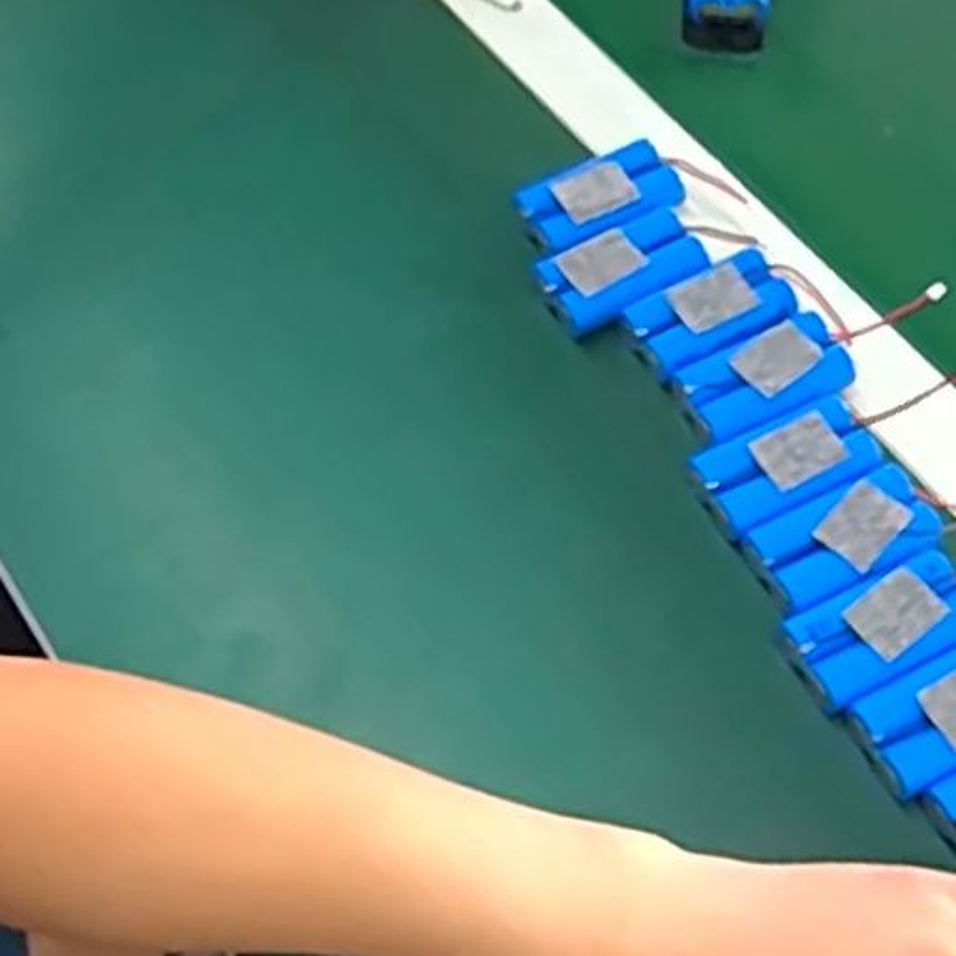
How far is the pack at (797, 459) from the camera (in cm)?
46.3
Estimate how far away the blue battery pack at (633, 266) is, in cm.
50.5
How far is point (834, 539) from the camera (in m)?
0.44
